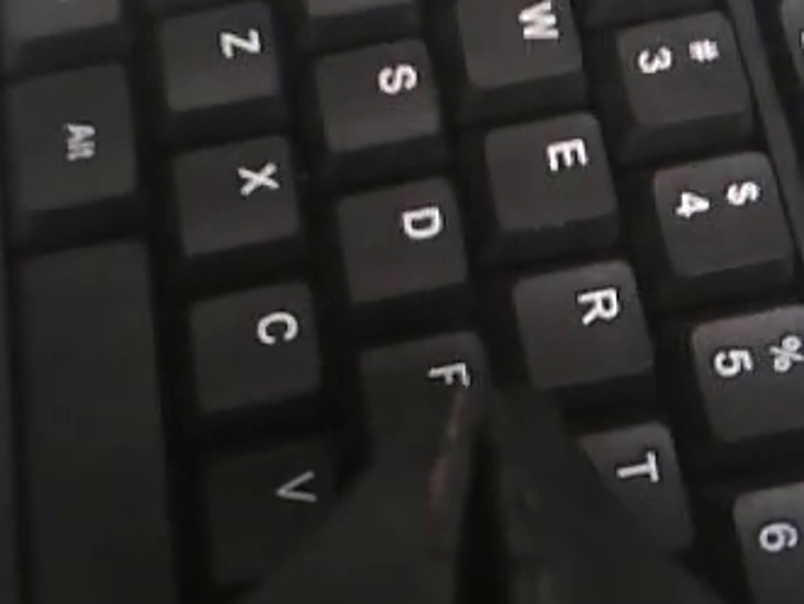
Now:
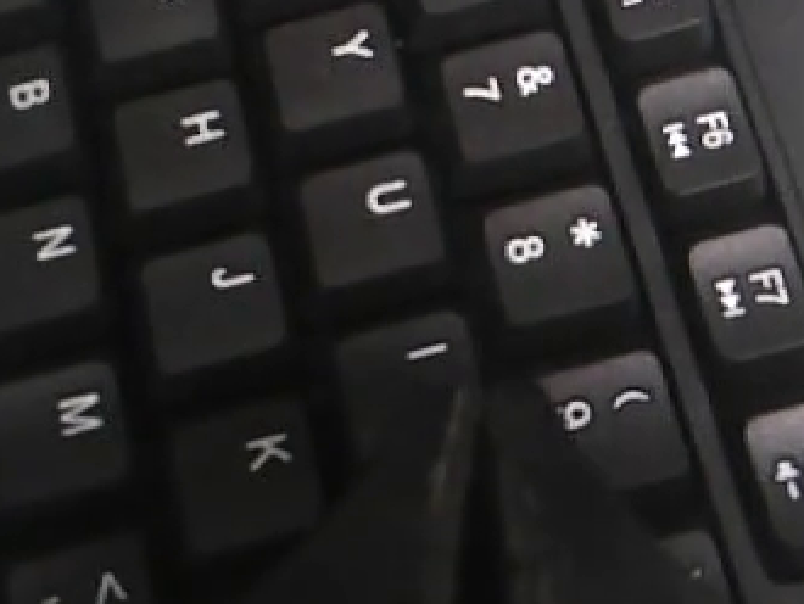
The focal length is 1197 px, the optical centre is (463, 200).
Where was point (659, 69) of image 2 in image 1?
out of view
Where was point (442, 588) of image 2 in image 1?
on the gripper
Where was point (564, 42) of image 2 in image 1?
out of view
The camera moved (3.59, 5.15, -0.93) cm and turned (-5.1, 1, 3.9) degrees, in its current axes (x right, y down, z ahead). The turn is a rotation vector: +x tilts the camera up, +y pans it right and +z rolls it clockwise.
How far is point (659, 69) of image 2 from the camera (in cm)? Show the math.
Same point in image 1: out of view, so can't triangulate
Depth by eye ≈ 13.8 cm
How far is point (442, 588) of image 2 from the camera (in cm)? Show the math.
Same point in image 1: it moves with the camera, so can't triangulate
Depth by eye ≈ 7.8 cm
